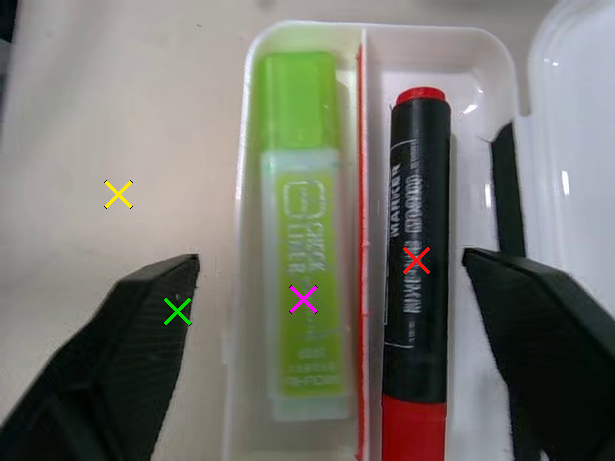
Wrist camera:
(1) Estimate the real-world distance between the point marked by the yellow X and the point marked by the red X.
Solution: Around 10.6cm.
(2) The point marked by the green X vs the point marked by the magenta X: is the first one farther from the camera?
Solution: No.
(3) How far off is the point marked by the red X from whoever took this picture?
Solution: Around 11.7cm.
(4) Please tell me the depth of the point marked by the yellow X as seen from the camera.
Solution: Around 13.7cm.
